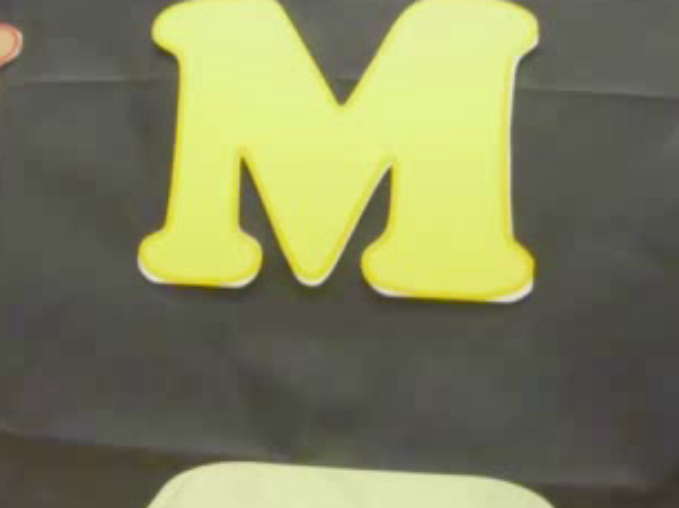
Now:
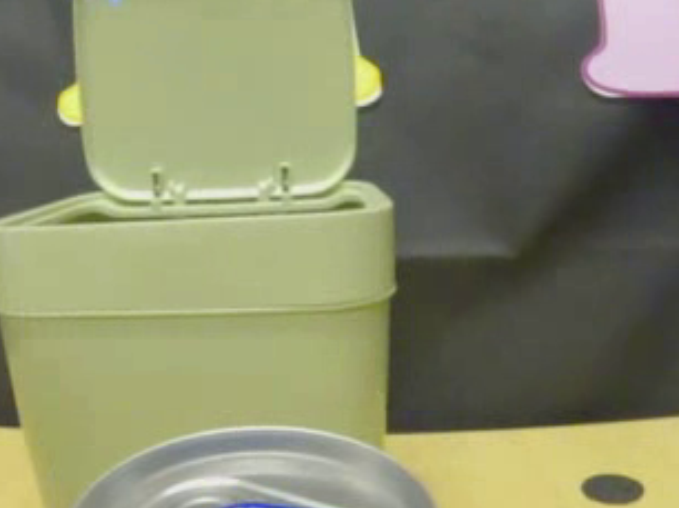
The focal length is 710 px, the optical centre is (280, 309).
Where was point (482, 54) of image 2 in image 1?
[661, 250]
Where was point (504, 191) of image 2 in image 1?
[653, 419]
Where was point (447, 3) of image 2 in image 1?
[623, 181]
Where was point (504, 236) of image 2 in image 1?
[644, 468]
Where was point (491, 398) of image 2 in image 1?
out of view
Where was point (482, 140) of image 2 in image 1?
[643, 357]
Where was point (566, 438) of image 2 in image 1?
out of view
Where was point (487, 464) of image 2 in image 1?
out of view
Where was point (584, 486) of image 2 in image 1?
out of view
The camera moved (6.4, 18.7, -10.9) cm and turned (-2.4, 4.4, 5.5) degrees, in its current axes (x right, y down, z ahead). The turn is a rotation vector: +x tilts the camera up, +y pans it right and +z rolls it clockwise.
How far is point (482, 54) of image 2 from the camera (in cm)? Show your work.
In image 1: (661, 250)
Lens distortion: too large to triangulate
Depth by eye ≈ 66.2 cm
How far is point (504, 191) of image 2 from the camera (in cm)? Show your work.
In image 1: (653, 419)
Lens distortion: too large to triangulate
Depth by eye ≈ 67.8 cm
